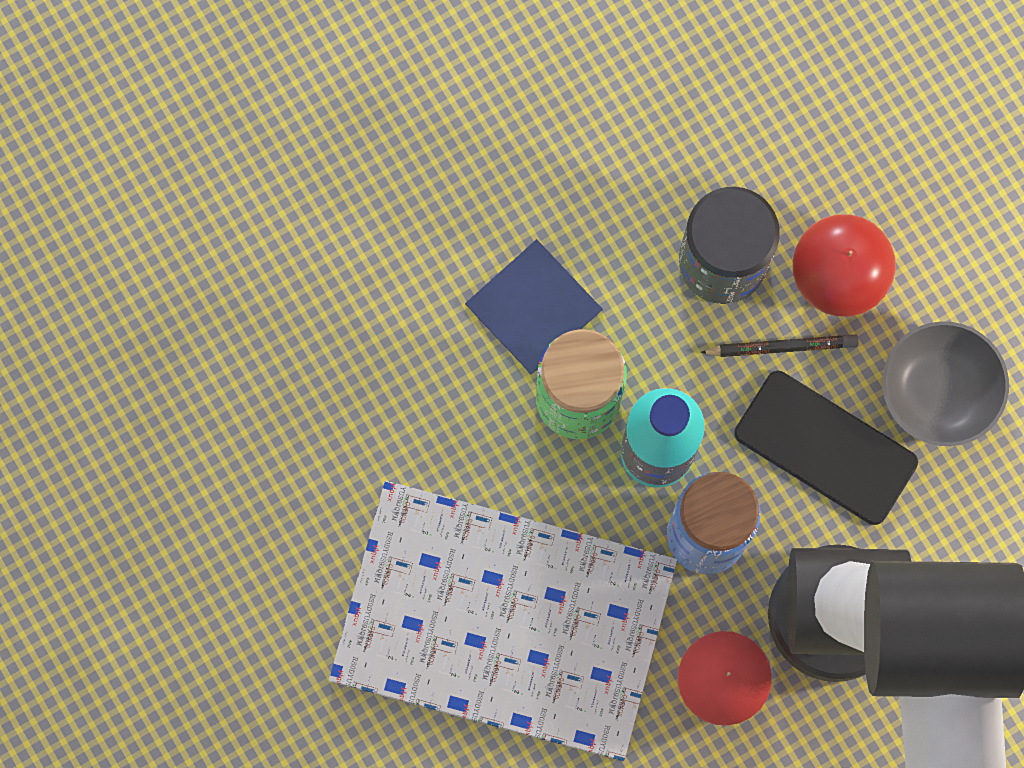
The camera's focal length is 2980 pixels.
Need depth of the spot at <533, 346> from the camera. About 8.0 feet.
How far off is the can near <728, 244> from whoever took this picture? About 7.7 feet.
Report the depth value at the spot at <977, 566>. About 5.9 feet.
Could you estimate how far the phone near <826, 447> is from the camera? About 8.0 feet.
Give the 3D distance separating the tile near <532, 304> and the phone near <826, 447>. About 0.9 feet.
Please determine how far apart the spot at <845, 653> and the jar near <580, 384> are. About 1.0 feet.
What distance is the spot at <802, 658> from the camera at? About 7.8 feet.
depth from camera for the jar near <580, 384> About 7.6 feet.
